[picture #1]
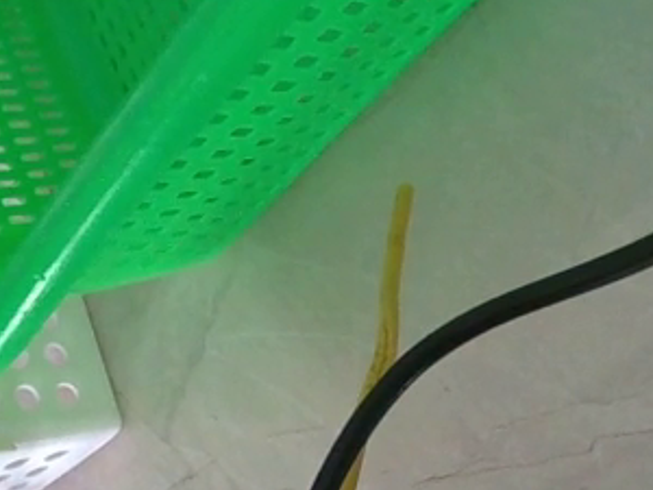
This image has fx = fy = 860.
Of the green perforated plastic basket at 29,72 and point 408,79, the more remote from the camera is the green perforated plastic basket at 29,72.
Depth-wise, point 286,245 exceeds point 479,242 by four centimetres.
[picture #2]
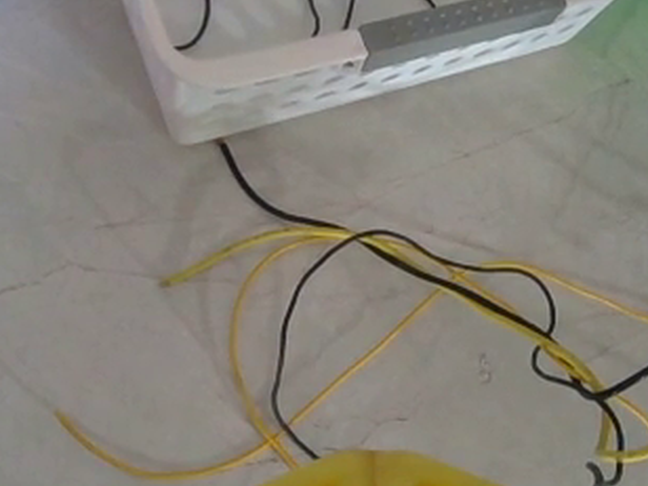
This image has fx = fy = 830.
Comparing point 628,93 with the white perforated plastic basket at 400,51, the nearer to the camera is the white perforated plastic basket at 400,51.
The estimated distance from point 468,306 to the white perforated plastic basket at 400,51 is twelve centimetres.
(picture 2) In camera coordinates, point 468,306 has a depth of thirty-four centimetres.
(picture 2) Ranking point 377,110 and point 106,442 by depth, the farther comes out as point 377,110.
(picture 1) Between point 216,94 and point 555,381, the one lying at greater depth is point 555,381.
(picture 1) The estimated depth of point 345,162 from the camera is twenty-four centimetres.
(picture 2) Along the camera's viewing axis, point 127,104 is thirty-three centimetres out.
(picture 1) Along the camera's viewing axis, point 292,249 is twenty-five centimetres out.
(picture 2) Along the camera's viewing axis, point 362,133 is thirty-five centimetres out.
